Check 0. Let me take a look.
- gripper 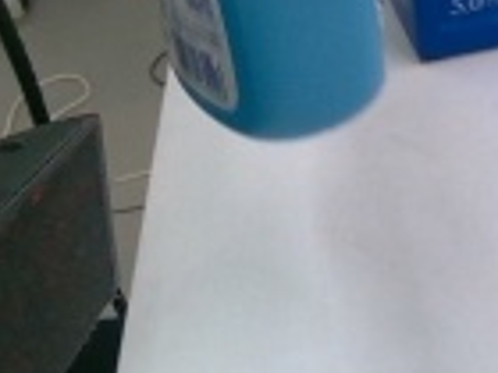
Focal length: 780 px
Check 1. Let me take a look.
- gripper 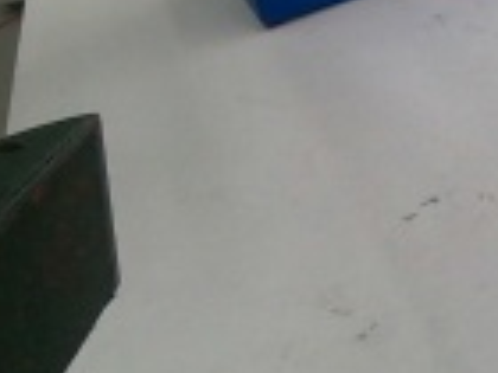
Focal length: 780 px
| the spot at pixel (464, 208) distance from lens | 268 mm |
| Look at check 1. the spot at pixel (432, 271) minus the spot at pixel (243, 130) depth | -104 mm |
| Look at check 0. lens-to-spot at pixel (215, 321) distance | 297 mm |
